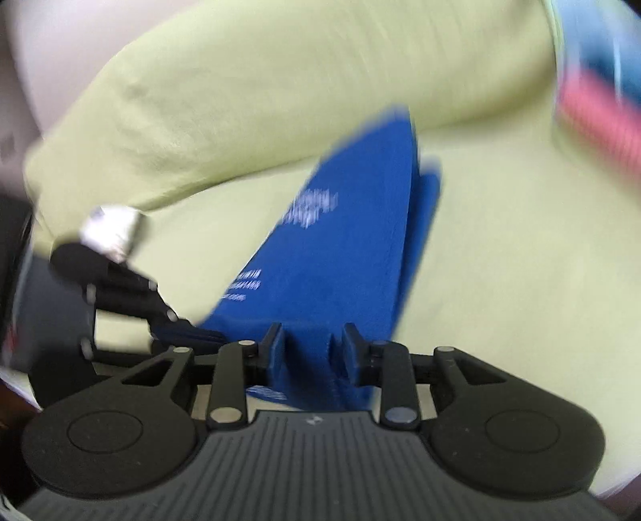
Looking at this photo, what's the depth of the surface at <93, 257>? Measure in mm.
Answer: Roughly 166 millimetres
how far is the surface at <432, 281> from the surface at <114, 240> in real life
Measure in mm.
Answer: Roughly 520 millimetres
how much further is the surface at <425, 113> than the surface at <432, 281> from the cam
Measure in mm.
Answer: Roughly 259 millimetres
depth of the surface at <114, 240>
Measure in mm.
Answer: Roughly 462 millimetres
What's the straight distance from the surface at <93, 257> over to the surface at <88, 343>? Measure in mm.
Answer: Roughly 60 millimetres
